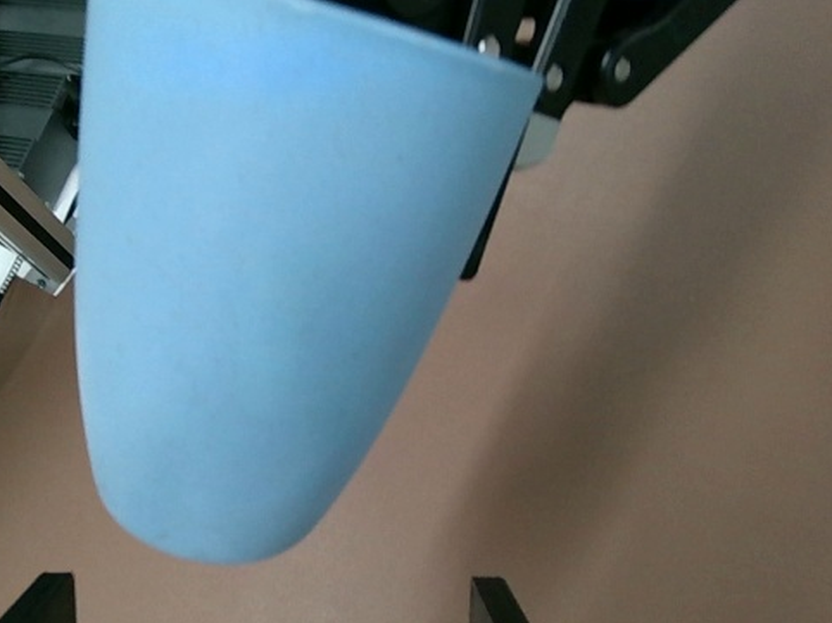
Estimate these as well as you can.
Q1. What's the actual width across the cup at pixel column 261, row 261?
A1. Close to 77 millimetres.

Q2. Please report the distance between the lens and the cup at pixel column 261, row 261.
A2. 119 millimetres or so.

